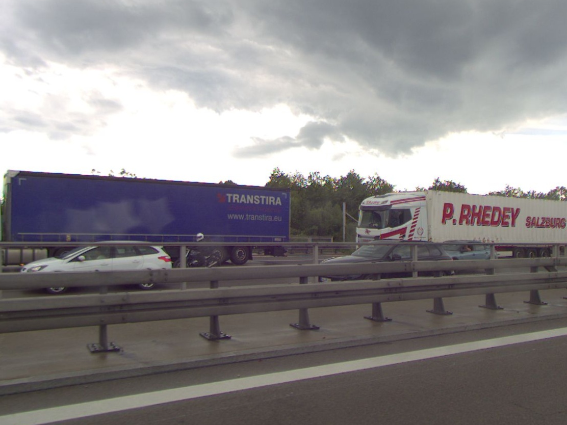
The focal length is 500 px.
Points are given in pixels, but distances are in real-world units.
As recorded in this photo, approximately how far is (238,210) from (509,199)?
16.6 m

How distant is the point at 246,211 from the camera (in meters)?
26.1

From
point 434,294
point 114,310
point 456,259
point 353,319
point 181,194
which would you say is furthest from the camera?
point 181,194

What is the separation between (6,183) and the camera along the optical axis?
20.3 meters

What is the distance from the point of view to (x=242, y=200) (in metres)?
26.0

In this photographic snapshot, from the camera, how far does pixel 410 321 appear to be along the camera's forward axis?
714 centimetres

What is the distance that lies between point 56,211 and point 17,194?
1616mm

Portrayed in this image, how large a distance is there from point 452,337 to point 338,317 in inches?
61.3

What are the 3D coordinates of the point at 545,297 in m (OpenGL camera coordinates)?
(5.05, -1.58, -9.71)

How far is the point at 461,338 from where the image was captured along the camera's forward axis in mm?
6500

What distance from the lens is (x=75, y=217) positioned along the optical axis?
2158cm

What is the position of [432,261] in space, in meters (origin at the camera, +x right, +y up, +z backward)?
(2.41, -0.76, -8.14)

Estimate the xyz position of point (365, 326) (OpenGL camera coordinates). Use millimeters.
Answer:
(1101, -1479, -6745)

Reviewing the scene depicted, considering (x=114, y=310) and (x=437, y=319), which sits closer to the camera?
(x=114, y=310)

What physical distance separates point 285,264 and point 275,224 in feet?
67.1

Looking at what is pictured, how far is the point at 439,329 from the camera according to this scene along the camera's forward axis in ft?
23.2

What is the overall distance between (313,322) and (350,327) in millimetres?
505

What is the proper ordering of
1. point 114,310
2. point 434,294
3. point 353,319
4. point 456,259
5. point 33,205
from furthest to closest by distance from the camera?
point 33,205, point 434,294, point 456,259, point 353,319, point 114,310

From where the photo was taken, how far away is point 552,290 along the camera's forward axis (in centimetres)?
1050

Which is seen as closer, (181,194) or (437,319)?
(437,319)

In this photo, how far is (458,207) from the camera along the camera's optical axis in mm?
28047

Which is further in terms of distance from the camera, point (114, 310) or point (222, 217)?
point (222, 217)

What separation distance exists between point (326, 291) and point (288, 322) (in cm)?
64
